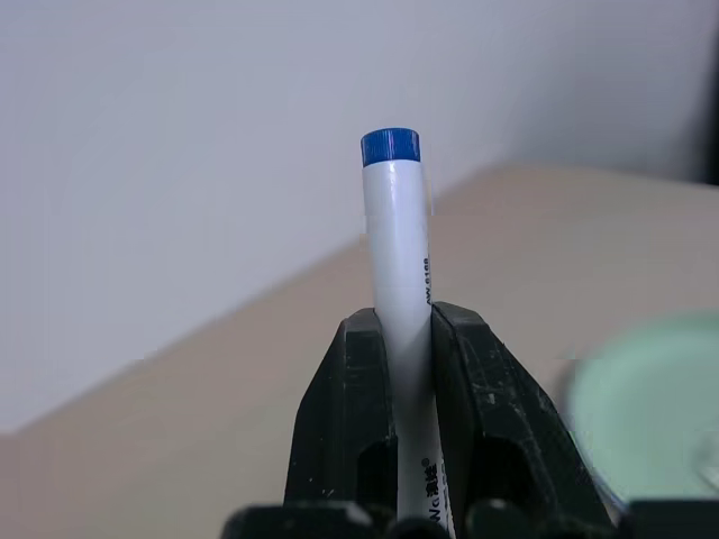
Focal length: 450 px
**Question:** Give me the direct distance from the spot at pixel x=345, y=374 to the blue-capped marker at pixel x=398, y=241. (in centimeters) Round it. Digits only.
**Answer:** 3

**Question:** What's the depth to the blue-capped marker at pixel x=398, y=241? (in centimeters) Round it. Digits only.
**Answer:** 9

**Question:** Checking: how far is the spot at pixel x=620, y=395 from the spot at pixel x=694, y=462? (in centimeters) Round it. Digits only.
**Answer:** 6

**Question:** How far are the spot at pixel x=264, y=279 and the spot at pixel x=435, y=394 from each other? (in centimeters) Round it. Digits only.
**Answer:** 53

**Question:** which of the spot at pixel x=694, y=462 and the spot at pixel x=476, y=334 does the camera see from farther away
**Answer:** spot at pixel x=694, y=462

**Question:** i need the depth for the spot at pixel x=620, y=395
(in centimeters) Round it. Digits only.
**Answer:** 32

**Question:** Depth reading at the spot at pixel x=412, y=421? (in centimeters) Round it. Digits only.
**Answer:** 9

